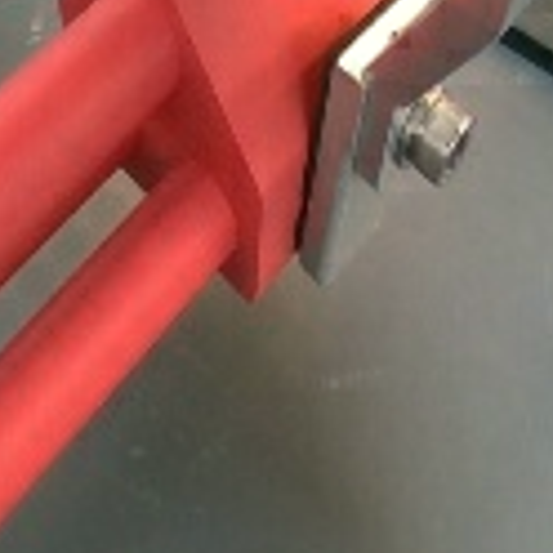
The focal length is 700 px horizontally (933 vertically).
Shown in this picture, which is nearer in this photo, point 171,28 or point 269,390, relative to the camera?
point 171,28

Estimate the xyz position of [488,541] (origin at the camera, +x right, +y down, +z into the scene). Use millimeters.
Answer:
(50, 47, 173)

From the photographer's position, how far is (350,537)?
0.170 meters

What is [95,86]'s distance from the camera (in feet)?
0.350

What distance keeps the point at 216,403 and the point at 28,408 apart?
79 mm

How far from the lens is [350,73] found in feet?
0.359

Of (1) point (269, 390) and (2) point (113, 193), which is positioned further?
(2) point (113, 193)

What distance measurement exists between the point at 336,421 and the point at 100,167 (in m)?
0.093

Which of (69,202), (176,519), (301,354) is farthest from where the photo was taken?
(301,354)

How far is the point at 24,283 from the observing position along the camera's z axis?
0.188m

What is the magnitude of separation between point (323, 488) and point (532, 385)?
6.1 cm

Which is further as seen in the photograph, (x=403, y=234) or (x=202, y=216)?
(x=403, y=234)

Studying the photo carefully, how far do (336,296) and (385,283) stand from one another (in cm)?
1.5

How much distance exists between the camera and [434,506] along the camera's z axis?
175 mm

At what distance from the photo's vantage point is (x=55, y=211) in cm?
10.6

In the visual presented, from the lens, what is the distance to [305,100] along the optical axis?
0.407ft

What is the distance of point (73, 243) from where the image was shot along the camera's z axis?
0.195 m

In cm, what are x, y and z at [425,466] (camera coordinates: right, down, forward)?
(3.6, 3.5, 17.9)

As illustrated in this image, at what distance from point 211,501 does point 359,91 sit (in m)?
0.090

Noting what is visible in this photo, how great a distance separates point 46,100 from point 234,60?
31 mm

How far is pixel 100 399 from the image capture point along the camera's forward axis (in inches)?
4.46

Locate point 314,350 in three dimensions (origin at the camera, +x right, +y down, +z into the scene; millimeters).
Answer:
(10, 15, 189)

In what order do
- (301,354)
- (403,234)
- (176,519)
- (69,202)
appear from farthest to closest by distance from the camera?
(403,234)
(301,354)
(176,519)
(69,202)
